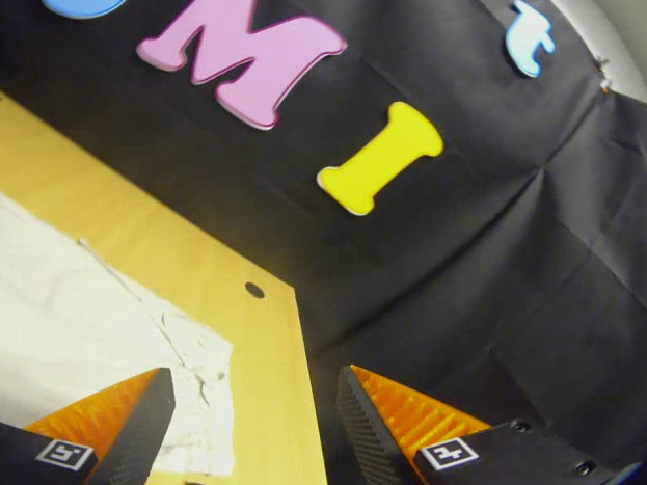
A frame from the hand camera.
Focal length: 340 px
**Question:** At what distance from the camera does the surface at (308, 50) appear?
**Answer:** Its depth is about 61.0 cm.

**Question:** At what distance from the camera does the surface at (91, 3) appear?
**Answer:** Its depth is about 42.1 cm.

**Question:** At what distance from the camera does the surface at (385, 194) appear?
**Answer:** Its depth is about 85.7 cm.

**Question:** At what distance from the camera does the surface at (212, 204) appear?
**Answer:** Its depth is about 81.7 cm.

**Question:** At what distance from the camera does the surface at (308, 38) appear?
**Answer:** Its depth is about 59.4 cm.

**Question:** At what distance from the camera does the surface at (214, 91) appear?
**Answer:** Its depth is about 63.4 cm.

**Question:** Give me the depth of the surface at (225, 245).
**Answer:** Close to 90.3 cm.

